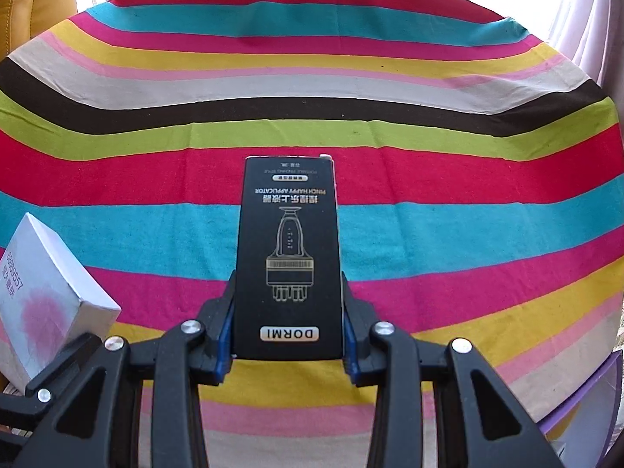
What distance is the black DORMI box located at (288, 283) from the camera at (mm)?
88
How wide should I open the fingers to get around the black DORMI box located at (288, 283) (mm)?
36
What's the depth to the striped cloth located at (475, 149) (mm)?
255
